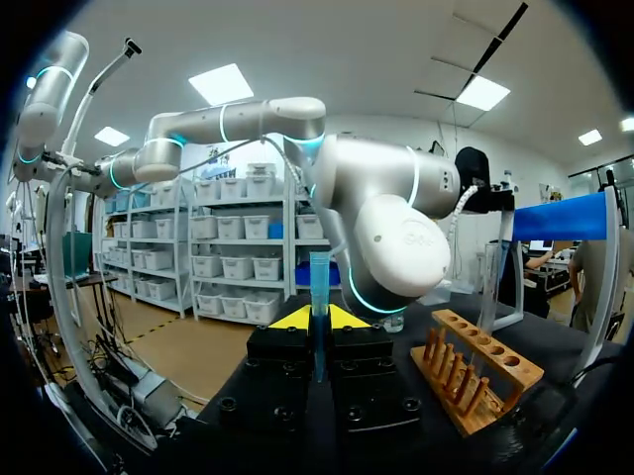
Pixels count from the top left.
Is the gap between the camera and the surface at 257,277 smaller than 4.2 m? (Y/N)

Y

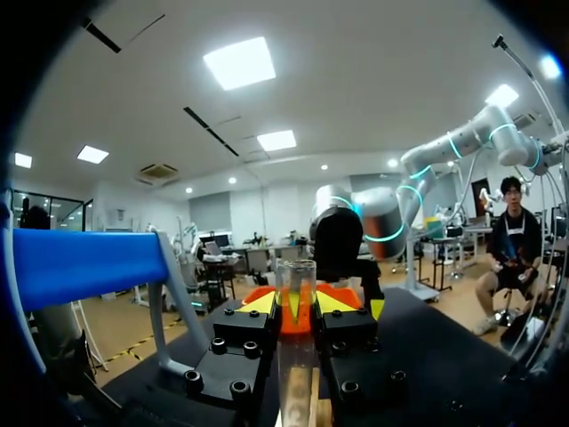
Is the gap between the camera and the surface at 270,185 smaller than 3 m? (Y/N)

N

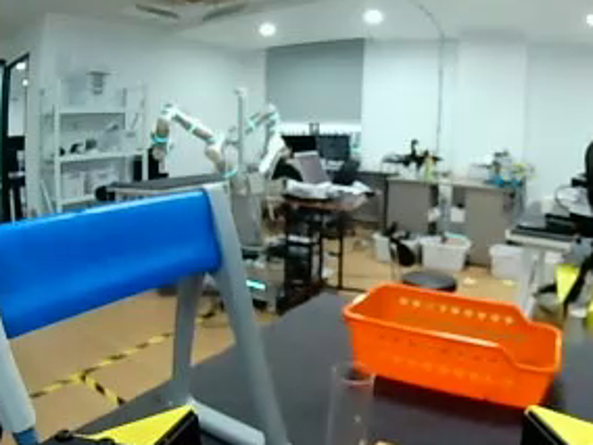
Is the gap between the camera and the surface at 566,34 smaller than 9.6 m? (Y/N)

Y

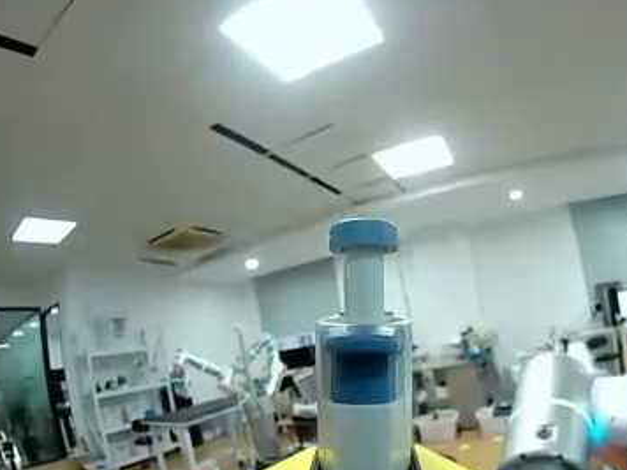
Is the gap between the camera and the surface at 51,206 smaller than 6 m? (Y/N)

Y

